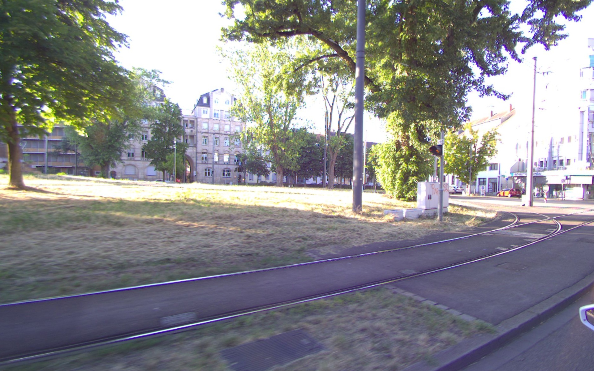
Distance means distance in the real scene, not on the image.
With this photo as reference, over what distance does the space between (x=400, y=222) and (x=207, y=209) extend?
6.10 m

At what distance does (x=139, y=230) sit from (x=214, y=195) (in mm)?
6290

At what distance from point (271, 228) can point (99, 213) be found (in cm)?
444

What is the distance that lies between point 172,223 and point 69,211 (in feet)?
10.2

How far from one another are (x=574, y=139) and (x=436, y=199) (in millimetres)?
48125

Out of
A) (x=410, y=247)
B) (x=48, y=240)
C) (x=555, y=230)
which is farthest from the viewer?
(x=555, y=230)

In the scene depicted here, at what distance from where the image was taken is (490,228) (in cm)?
1013

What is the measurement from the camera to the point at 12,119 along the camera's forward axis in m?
13.2

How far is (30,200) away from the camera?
1040 centimetres

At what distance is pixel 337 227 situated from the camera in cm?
820

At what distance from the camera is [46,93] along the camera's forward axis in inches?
411

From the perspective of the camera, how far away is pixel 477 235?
873cm

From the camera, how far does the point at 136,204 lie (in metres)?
9.83

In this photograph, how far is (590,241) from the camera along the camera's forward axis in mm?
8259

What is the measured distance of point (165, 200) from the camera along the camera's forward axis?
1080 centimetres

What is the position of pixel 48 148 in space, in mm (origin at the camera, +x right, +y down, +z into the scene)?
(-61611, -9294, 74938)

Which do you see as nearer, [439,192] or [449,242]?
[449,242]

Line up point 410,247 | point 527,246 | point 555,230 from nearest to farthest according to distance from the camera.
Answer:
point 410,247 → point 527,246 → point 555,230

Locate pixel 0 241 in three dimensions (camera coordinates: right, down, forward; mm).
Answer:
(-5267, 909, 5363)

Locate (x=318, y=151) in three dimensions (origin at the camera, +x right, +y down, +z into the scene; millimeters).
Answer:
(4214, -7545, 65434)

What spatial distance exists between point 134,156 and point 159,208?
245 feet

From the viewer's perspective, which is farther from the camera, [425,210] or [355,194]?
[425,210]
